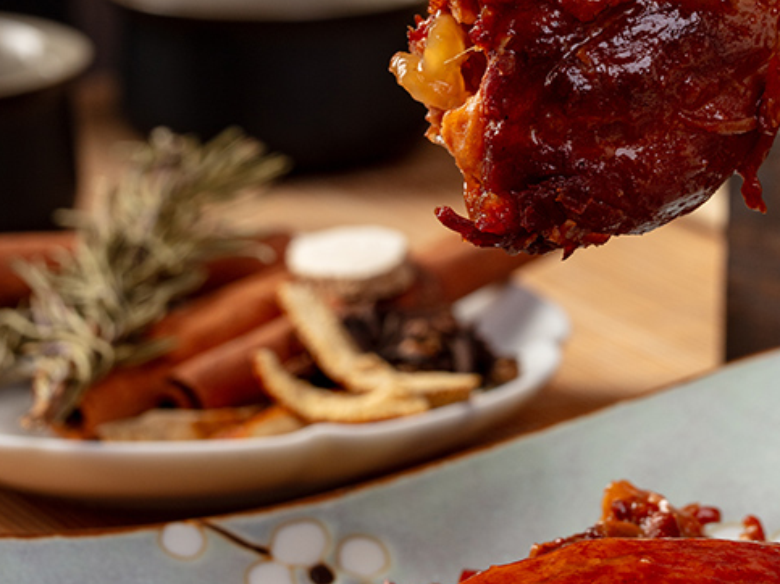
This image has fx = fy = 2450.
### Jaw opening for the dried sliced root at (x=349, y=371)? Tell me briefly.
0.6 inches

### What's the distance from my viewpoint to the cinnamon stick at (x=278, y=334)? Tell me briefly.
I'd estimate 18.8 inches.

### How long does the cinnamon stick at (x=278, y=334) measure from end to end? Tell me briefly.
Around 3.1 inches long.

